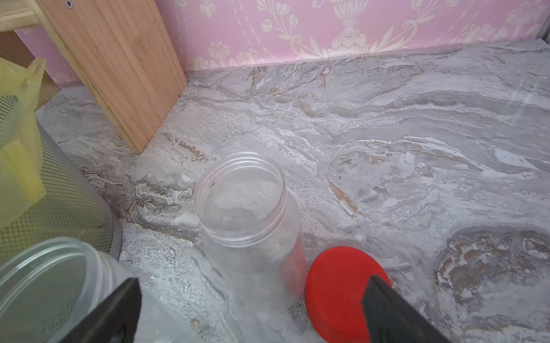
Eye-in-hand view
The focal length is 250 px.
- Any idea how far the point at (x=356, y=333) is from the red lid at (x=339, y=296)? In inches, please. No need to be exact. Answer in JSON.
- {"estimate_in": 1}
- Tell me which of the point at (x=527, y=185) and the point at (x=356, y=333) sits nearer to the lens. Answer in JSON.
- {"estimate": "point at (x=356, y=333)"}
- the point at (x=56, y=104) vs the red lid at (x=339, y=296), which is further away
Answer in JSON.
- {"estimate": "point at (x=56, y=104)"}
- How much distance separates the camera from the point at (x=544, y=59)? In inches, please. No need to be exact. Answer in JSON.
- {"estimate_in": 16}
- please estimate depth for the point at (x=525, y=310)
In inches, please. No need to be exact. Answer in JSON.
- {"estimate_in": 9}
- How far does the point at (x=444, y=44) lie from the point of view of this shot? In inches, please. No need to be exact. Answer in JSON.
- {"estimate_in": 19}
